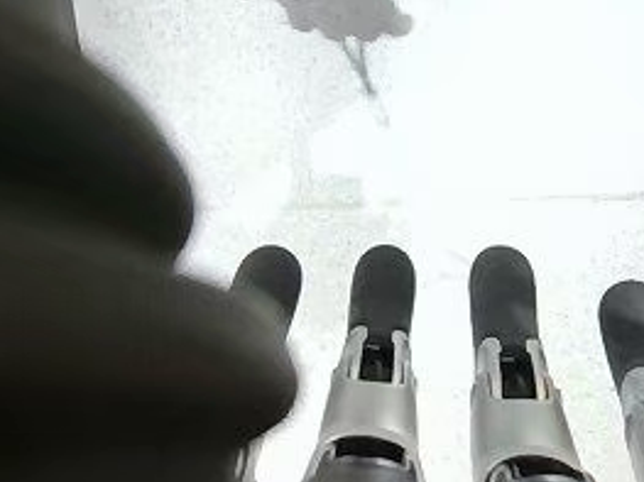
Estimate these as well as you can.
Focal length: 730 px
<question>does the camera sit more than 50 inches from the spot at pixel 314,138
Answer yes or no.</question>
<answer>no</answer>
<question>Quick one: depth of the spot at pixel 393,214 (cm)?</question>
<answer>53.1</answer>
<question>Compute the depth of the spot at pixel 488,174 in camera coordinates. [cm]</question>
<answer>51.2</answer>
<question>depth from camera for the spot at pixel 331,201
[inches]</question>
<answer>21.1</answer>
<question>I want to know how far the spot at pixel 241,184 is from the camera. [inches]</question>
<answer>21.4</answer>
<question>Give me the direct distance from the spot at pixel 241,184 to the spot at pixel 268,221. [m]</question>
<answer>0.033</answer>
